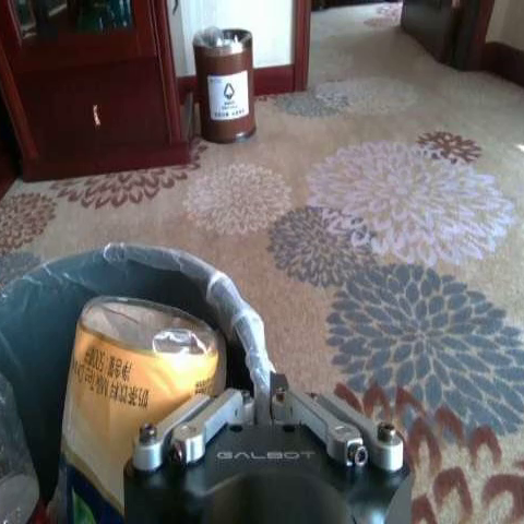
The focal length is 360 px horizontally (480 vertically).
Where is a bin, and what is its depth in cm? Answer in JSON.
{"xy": [222, 51], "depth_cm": 120.6}
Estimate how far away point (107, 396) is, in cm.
14.8
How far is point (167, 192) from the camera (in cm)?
114.2
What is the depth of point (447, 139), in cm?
124.7
